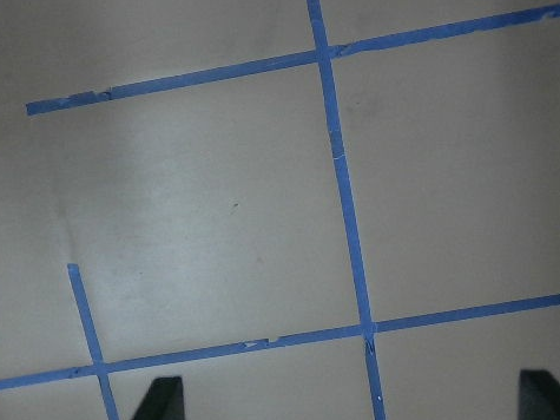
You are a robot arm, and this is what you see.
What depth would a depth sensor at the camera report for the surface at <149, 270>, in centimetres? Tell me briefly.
About 49 centimeters.
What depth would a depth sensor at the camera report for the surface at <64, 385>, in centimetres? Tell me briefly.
About 52 centimeters.
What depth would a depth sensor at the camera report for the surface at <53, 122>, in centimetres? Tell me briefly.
About 46 centimeters.
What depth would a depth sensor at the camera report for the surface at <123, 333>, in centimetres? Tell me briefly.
About 50 centimeters.
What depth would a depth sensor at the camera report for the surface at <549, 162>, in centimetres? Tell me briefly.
About 44 centimeters.
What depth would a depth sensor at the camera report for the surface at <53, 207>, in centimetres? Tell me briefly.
About 48 centimeters.
